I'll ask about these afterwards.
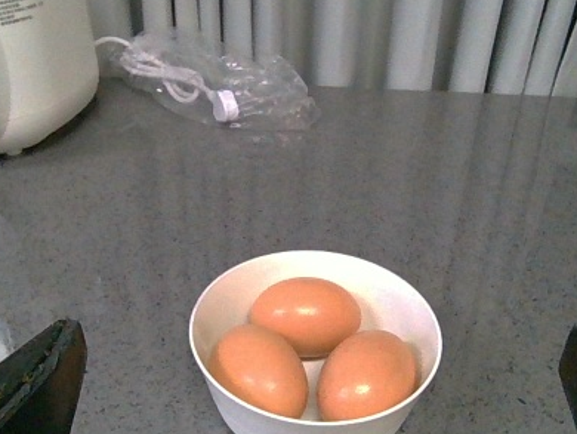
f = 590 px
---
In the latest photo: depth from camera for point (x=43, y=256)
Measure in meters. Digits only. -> 0.394
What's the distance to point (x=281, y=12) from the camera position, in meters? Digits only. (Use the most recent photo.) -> 0.681
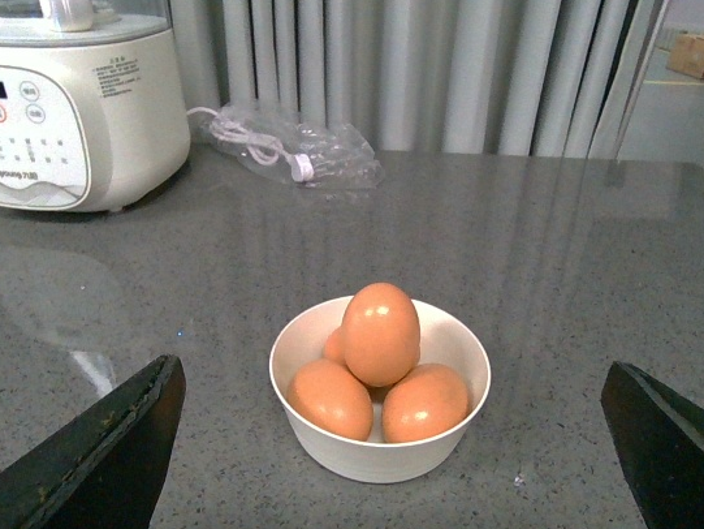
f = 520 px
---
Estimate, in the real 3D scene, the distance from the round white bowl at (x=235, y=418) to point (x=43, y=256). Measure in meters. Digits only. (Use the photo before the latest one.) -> 0.208
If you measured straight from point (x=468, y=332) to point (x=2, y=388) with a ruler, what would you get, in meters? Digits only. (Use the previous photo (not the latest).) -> 0.312
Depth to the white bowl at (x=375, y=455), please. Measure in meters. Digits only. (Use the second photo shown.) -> 0.243
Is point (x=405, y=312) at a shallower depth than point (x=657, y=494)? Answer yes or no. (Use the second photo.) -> no
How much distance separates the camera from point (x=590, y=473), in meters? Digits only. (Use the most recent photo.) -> 0.278
